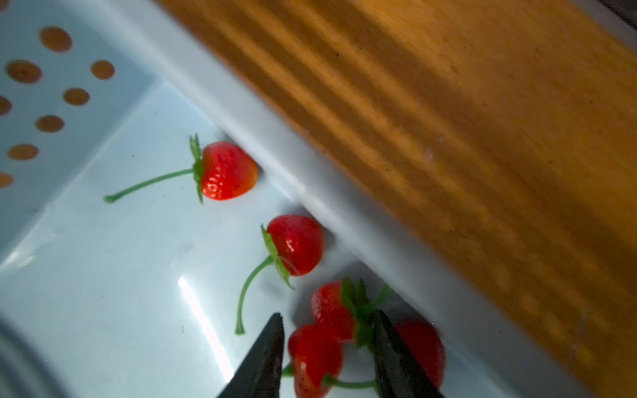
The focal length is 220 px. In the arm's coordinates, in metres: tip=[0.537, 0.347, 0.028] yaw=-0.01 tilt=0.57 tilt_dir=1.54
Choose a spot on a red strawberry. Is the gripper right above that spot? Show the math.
Red strawberry: at (421, 337)
Spot straight below the gripper: (321, 325)
Offset right in the picture ≈ 0.039 m
Offset up in the picture ≈ -0.002 m
Picture right, in the arm's axes = (cos(yaw), sin(yaw)) = (cos(-0.01), sin(-0.01)) = (1.000, -0.010)
Picture up, in the arm's axes = (-sin(yaw), cos(yaw)) = (0.010, 1.000)
Move = offset right * picture right + offset up * picture up = 0.039 * (1.000, -0.010) + (-0.002) * (0.010, 1.000) = (0.039, -0.002) m
New position = tip + move = (0.537, 0.347) + (0.039, -0.002) = (0.576, 0.345) m
Length of the move = sqrt(0.039^2 + (-0.002)^2) = 0.039 m
Lined up (within 0.02 m)? 0.039 >= 0.02, so no
